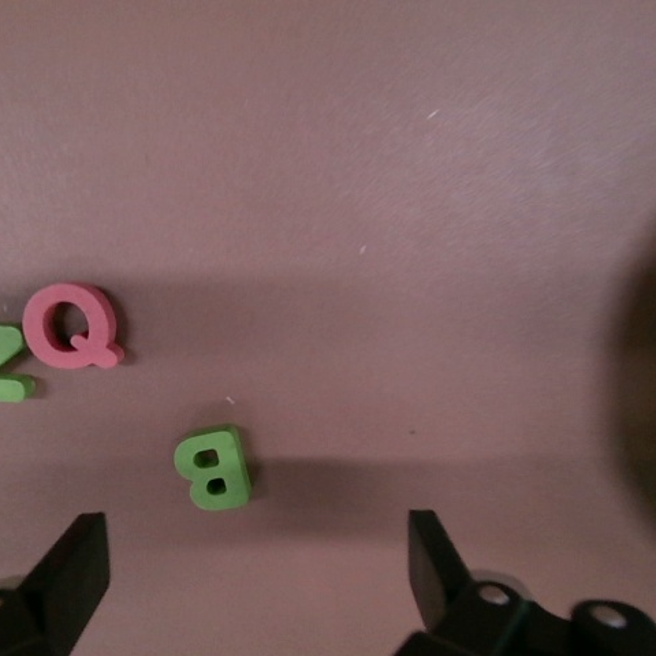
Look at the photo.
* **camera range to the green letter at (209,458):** 20.8 centimeters
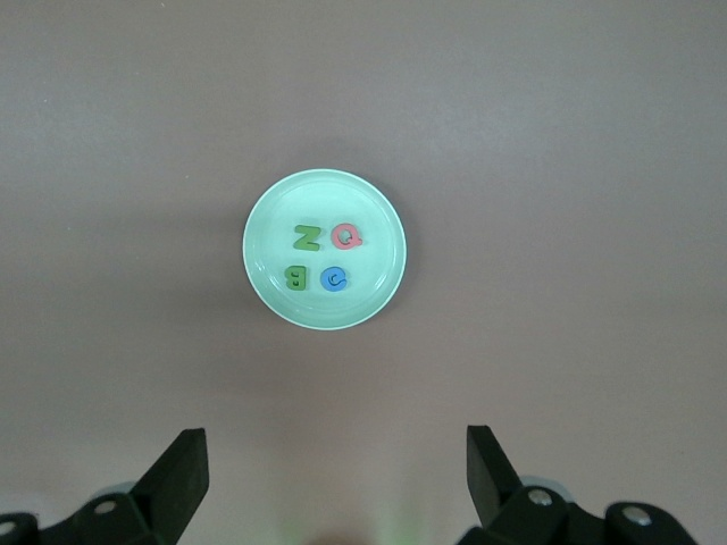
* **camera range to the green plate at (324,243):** 55.2 centimeters
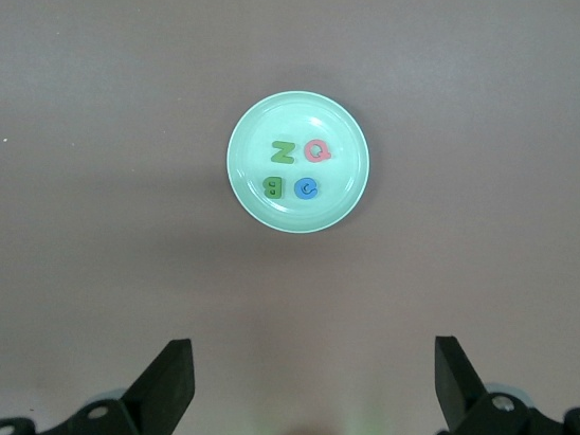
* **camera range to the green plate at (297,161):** 59.1 centimeters
